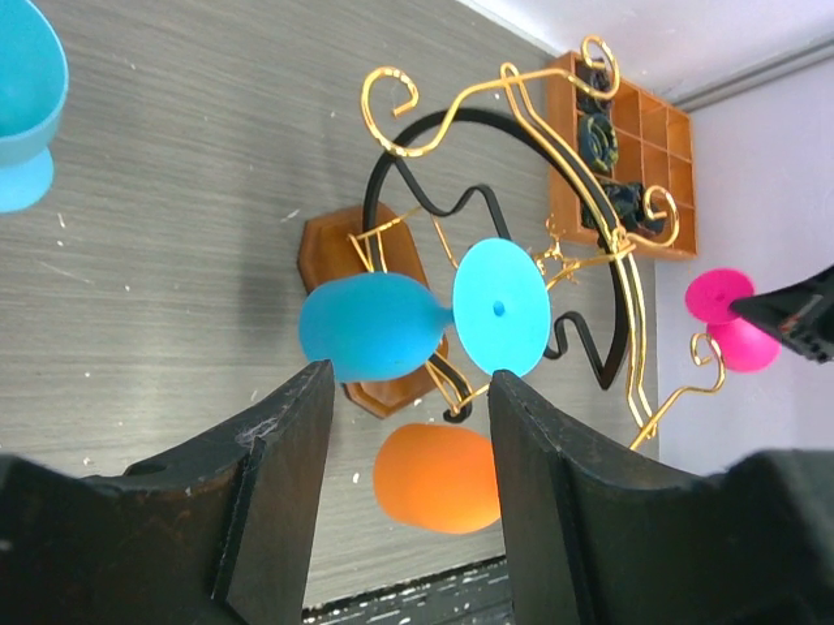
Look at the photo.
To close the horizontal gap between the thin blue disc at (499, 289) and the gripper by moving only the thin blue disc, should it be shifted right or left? left
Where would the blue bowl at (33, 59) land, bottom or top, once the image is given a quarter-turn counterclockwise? bottom
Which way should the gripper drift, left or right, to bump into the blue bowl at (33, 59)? left
